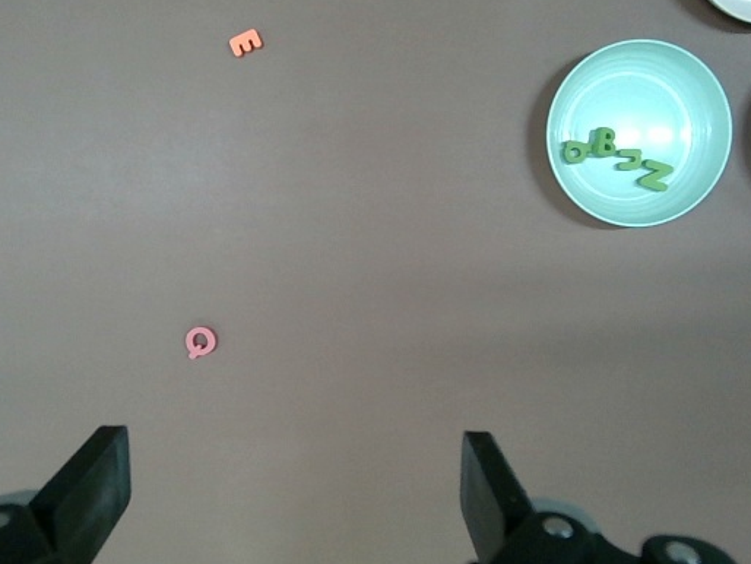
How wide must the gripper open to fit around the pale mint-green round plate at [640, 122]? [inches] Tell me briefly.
The real-world width of the pale mint-green round plate at [640, 122] is close to 7.7 in.
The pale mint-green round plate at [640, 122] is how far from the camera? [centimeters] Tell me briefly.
The pale mint-green round plate at [640, 122] sits 62.0 cm from the camera.
